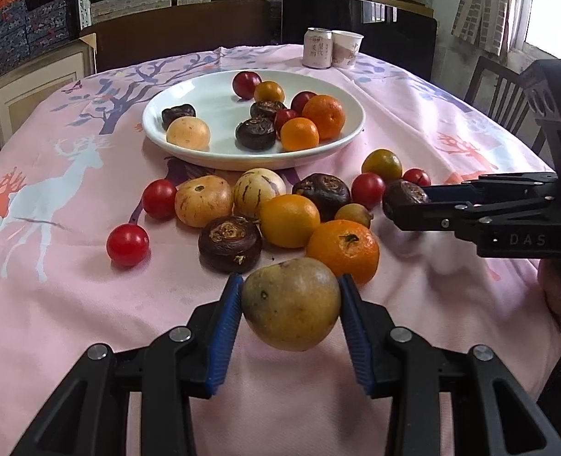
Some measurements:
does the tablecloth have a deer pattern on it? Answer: yes, there's a pale deer printed on the cloth.
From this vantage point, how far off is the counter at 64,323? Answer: 13.4 cm
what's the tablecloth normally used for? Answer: it's used to cover a table, to protect it and make it look nicer.
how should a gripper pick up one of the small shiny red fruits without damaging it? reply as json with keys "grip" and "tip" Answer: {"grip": "gentle, from both sides", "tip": "close slowly and stop once it's held, since squeezing hard could burst it"}
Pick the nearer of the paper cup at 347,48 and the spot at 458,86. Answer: The paper cup at 347,48
